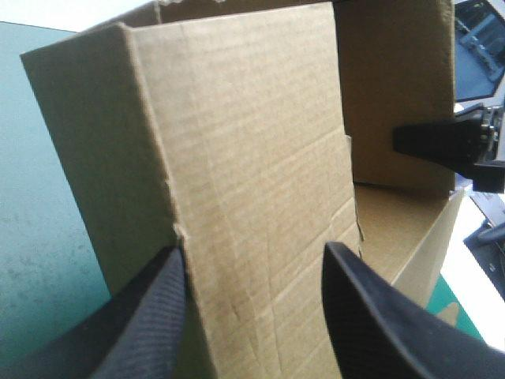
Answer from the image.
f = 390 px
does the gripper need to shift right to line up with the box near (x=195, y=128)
no

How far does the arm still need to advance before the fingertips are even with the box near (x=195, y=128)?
Ignoring sideways offset, the box near (x=195, y=128) is ahead of the fingertips along the gripper's pointing direction by 0.015m.

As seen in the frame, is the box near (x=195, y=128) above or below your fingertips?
The box near (x=195, y=128) appears above the fingertips in the frame.

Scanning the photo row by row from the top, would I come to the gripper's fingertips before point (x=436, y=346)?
Yes.

